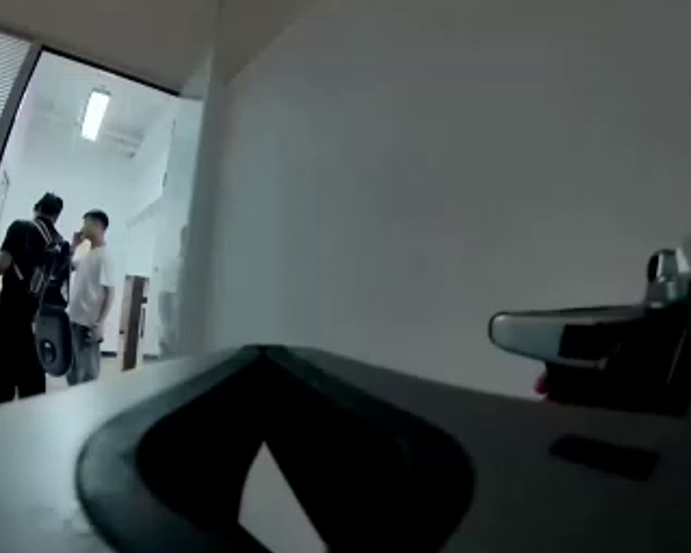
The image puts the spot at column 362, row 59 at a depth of one hundred centimetres.
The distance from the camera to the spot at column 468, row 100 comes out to seventy-six centimetres.
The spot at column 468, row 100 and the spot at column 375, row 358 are seventy-one centimetres apart.
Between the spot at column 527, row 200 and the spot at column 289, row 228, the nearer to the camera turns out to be the spot at column 527, row 200.
